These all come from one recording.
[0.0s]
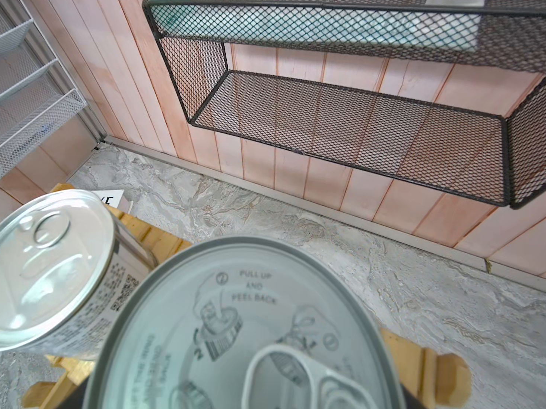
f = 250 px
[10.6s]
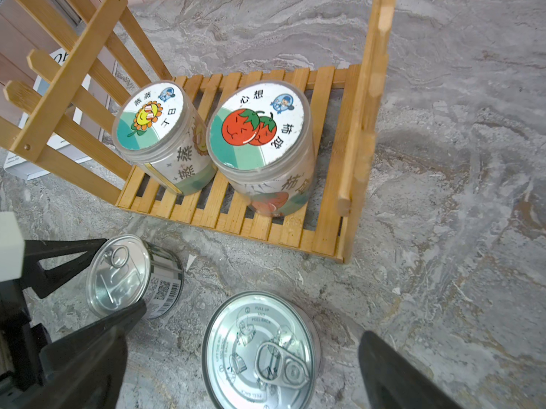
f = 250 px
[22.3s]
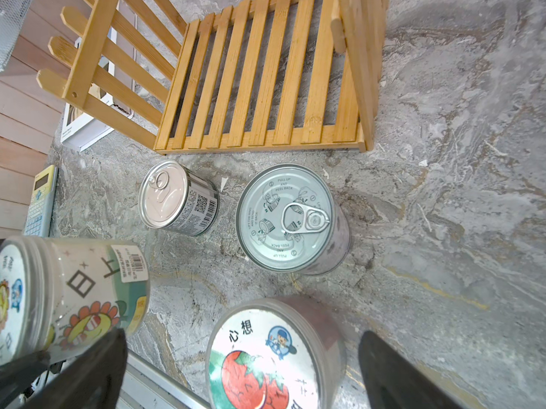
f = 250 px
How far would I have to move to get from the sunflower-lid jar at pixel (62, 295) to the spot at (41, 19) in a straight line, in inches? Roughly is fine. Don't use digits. Thirty-one inches
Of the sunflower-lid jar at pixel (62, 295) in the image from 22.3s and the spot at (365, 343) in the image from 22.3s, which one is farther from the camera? The sunflower-lid jar at pixel (62, 295) in the image from 22.3s
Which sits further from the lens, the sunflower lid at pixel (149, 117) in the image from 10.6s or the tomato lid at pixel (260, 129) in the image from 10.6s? The sunflower lid
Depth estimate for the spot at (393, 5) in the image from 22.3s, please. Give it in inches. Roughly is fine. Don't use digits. Eleven inches
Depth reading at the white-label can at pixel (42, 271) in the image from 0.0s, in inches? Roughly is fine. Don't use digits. Four inches
